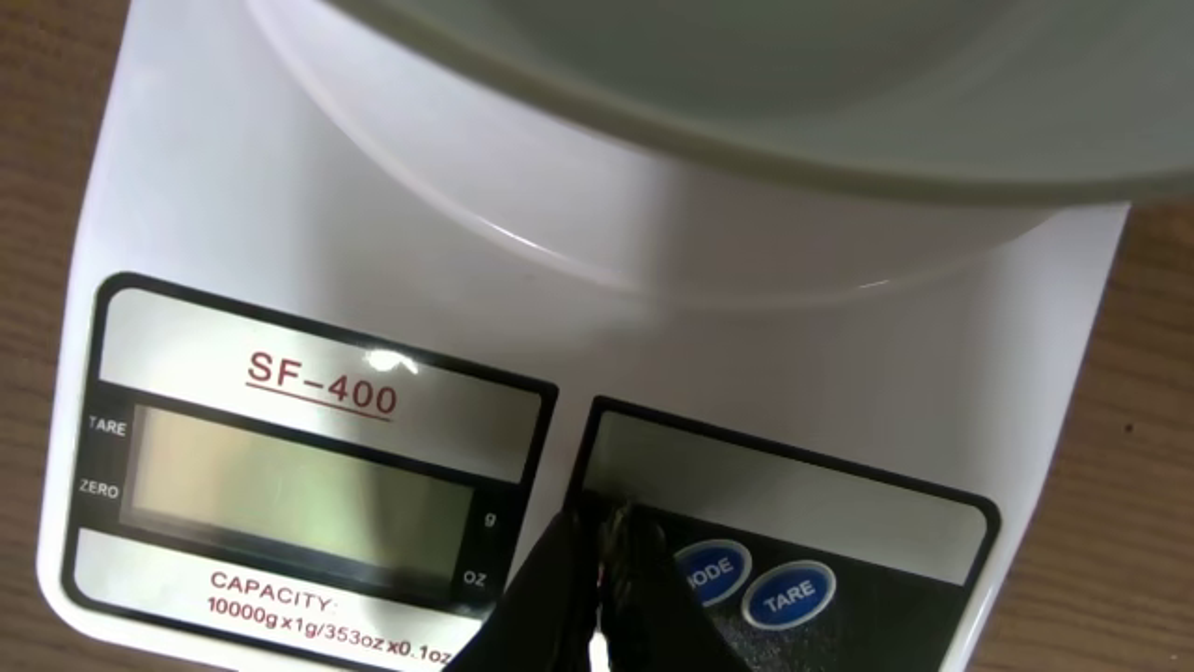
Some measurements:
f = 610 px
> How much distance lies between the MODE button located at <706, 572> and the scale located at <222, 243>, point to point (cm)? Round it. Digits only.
9
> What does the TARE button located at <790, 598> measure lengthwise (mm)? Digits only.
16
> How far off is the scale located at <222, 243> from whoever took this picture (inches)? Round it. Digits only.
3
